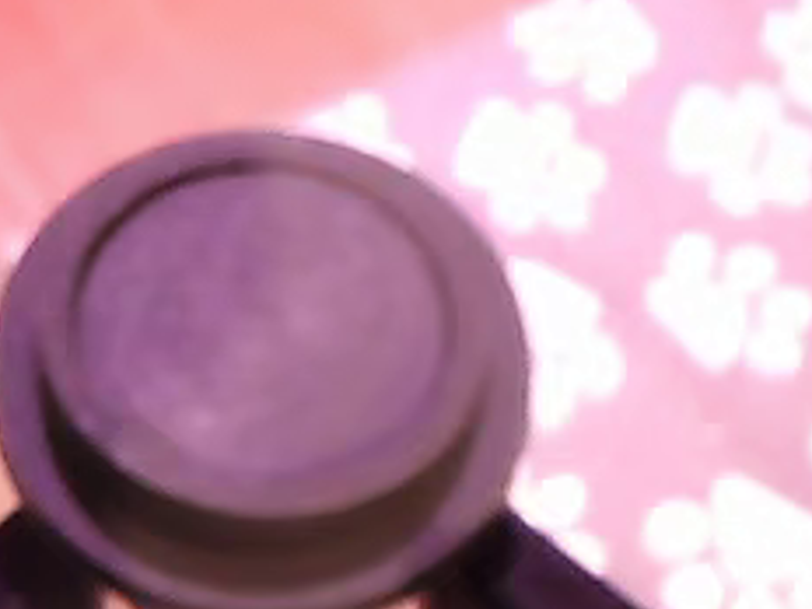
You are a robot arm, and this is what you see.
From this photo, how wide is the small dark rimmed coffee capsule?
Options: 6 cm | 3 cm
-> 3 cm
Estimate the distance between the camera and the small dark rimmed coffee capsule.
Options: 6 cm | 10 cm
-> 10 cm
